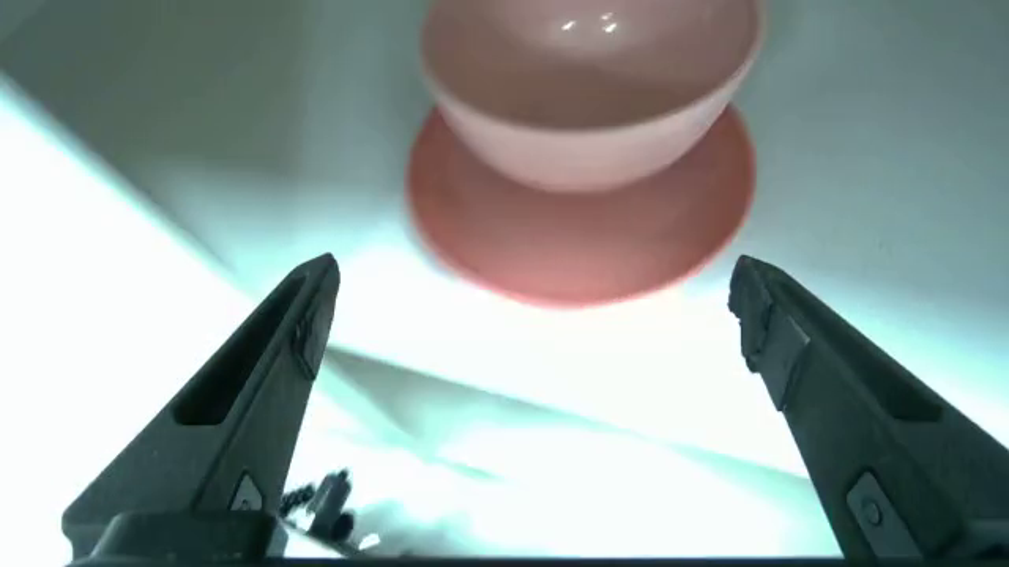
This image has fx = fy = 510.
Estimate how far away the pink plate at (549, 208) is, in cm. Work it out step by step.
Physical span ~ 14.8 cm
Opposite edges: (412, 210), (748, 206)
Span in the image = sqrt((748 - 412)**2 + (210 - 206)**2) = 336 px
Depth = focal length * physical span / span in the image = 510 * 14.8 / 336 = 22.5 cm
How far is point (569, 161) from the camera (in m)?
0.198
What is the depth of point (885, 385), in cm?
8.2
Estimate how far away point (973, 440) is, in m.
0.070
